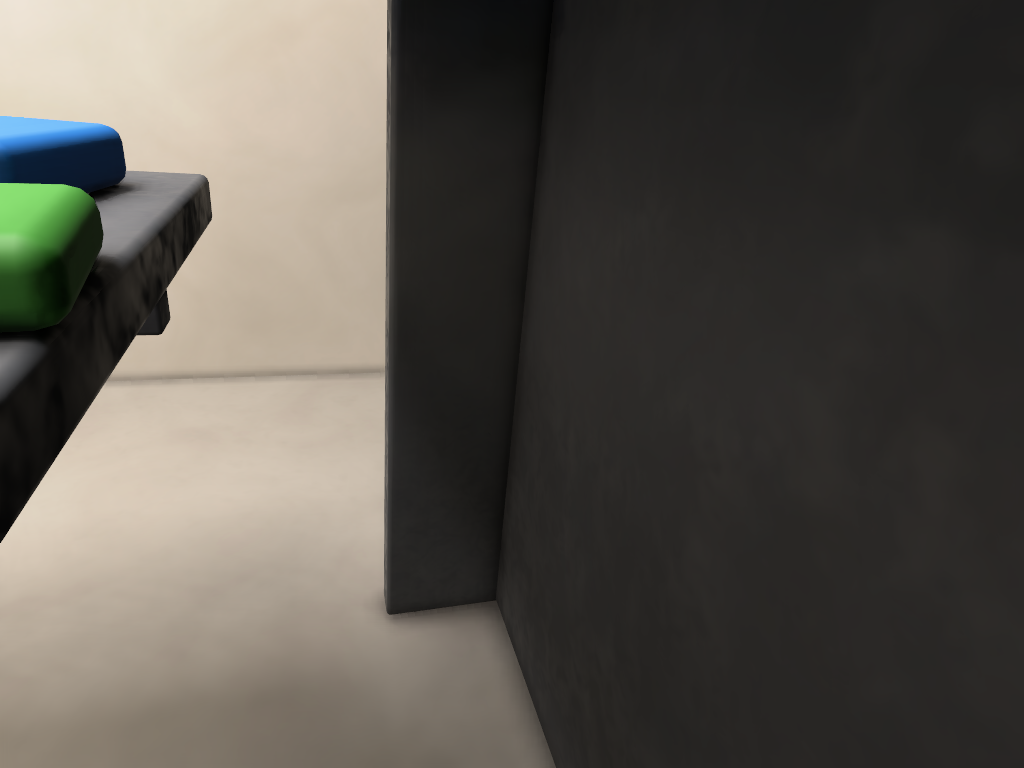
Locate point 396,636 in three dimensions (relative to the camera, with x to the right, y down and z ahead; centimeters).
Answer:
(-19.9, 43.4, 111.8)

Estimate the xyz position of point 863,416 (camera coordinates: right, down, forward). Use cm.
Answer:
(20.2, 1.9, 37.3)

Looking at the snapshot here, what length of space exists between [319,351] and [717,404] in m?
1.709

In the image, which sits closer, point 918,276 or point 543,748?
point 918,276

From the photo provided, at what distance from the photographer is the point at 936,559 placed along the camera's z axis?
332 millimetres

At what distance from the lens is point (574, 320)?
78.7 cm

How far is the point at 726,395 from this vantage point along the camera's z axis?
1.633 feet

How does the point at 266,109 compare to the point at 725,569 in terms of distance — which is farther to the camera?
the point at 266,109

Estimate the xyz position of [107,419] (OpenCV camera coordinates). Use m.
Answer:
(-1.057, 0.093, 1.699)

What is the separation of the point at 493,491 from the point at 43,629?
0.772m

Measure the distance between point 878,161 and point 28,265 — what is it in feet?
1.331

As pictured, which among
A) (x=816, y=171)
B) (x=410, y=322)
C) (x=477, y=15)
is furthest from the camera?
(x=410, y=322)

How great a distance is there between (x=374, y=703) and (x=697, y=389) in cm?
76.0

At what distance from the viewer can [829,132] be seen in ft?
1.277

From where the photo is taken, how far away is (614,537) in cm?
70.1

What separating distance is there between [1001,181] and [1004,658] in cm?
21.8

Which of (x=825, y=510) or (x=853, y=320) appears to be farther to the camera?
(x=825, y=510)

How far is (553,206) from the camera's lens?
2.759 feet

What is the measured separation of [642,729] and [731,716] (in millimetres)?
176

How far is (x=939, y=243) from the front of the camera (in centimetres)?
32.3

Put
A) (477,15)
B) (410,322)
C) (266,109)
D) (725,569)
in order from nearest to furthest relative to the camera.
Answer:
(725,569) < (477,15) < (410,322) < (266,109)

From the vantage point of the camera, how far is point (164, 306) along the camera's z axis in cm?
80.9

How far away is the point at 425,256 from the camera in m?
0.904
